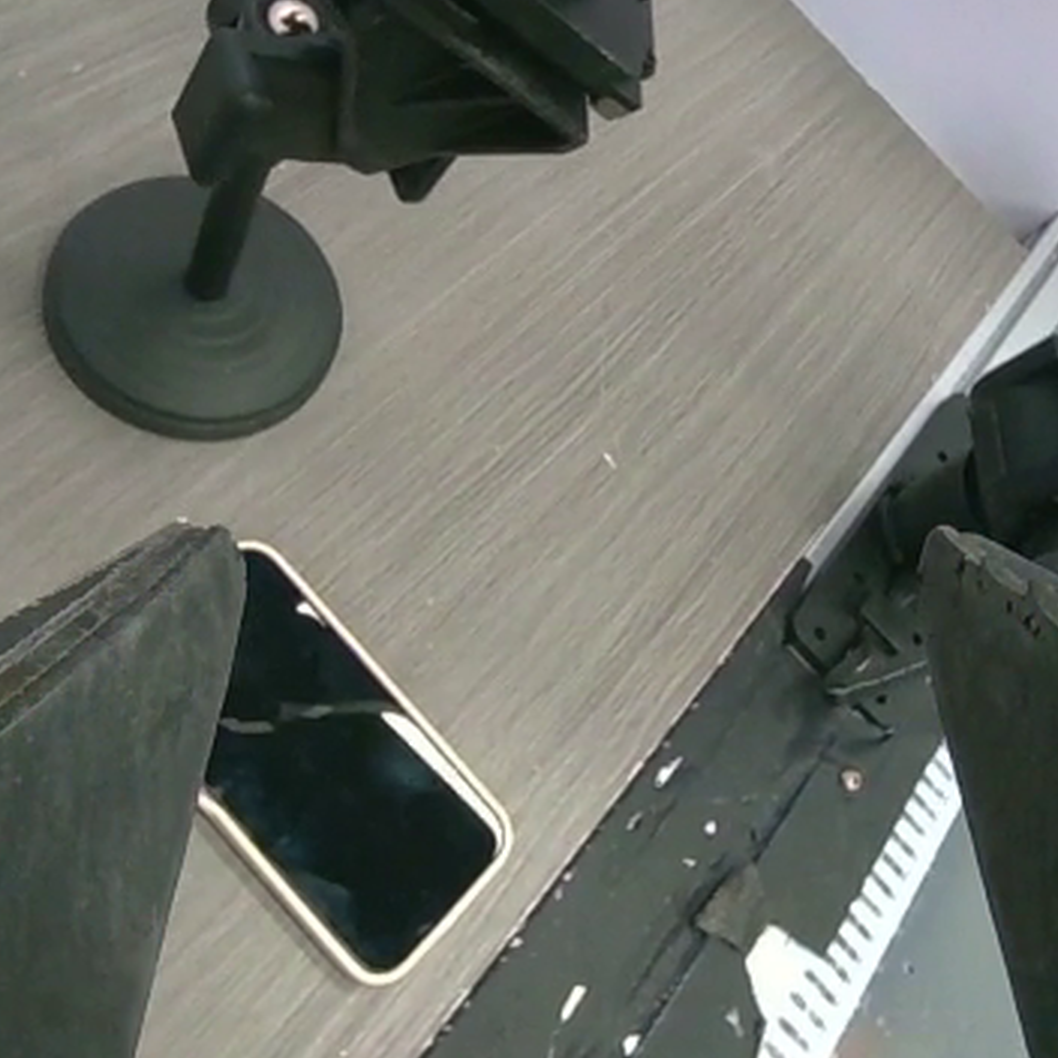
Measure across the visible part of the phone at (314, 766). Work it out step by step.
Actual size: about 7.5 cm
Edges: (228, 842), (397, 694)
Size in pixels = sqrt((397 - 228)^2 + (842 - 694)^2) = 225 px
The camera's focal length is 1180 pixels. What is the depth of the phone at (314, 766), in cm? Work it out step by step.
Depth = focal length * actual size / size in pixels = 1180 * 7.5 / 225 = 39.3 cm
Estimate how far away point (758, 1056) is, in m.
0.439
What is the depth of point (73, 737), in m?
0.103
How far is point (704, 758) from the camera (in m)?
0.486
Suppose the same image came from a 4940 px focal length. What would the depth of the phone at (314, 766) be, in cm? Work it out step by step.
Depth = focal length * actual size / size in pixels = 4940 * 7.5 / 225 = 164.7 cm
